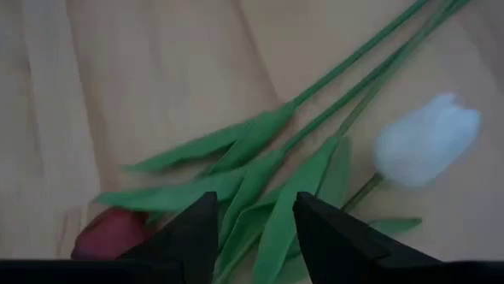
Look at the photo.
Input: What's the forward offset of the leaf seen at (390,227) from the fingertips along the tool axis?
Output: Approximately 0.028 metres.
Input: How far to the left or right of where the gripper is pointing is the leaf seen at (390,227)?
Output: Right by 0.073 metres.
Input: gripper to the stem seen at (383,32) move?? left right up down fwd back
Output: Right by 0.081 metres, up by 0.066 metres, forward by 0.088 metres.
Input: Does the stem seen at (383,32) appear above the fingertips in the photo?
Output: Yes.
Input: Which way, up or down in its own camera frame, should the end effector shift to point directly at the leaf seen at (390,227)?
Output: Down.
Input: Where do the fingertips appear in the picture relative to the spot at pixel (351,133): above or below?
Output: Below.
